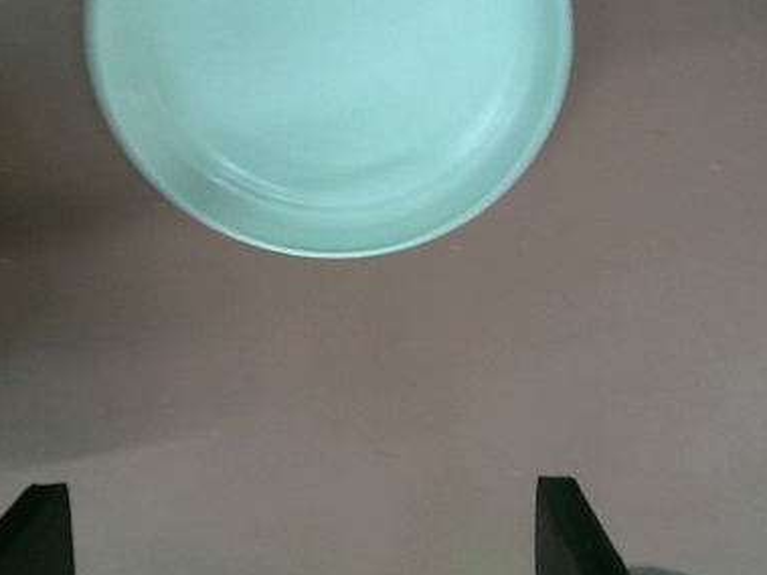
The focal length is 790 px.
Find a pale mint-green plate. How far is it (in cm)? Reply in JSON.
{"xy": [332, 19], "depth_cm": 33.9}
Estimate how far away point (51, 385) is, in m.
0.452
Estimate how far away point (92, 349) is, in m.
0.440
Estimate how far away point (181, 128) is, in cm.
35.7
